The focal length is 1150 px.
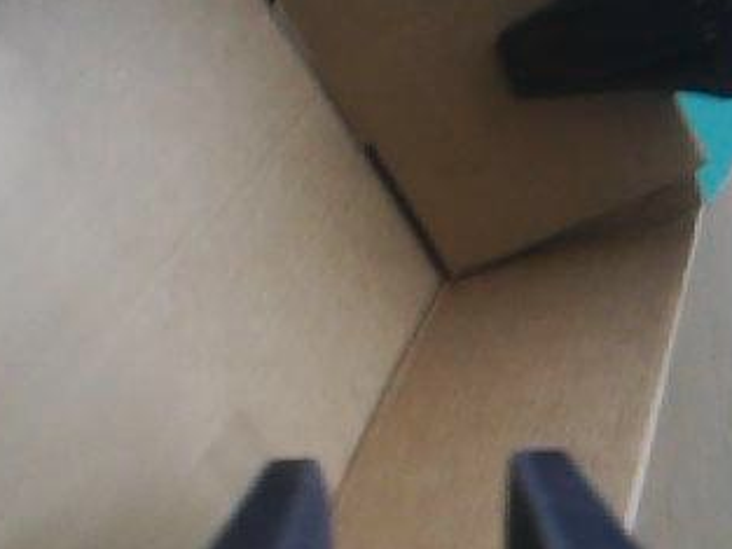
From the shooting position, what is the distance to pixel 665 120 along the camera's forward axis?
35.6 cm

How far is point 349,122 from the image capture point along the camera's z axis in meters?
0.39

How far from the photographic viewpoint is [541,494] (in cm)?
10.7

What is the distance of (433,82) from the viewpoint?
375mm

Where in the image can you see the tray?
[19, 316]

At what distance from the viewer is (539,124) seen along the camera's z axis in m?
0.37

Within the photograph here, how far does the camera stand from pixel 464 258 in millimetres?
408
